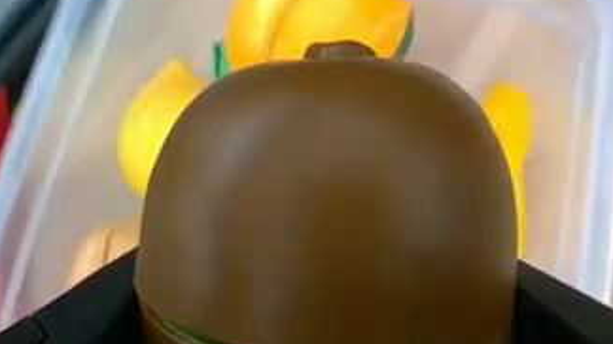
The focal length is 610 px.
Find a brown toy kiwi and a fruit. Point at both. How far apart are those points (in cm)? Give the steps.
Brown toy kiwi: at (326, 258), depth ≈ 6.3 cm
Fruit: at (159, 104), depth ≈ 21.2 cm
Difference across the image ≈ 5.1 cm
Depth difference = 21.2 - 6.3 = 14.9 cm
Distance = √(difference across the image² + depth difference²) = √(5.1² + 14.9²) = 15.7 cm
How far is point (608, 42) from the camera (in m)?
0.167
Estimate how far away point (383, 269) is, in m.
0.063
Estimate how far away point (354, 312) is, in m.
0.063
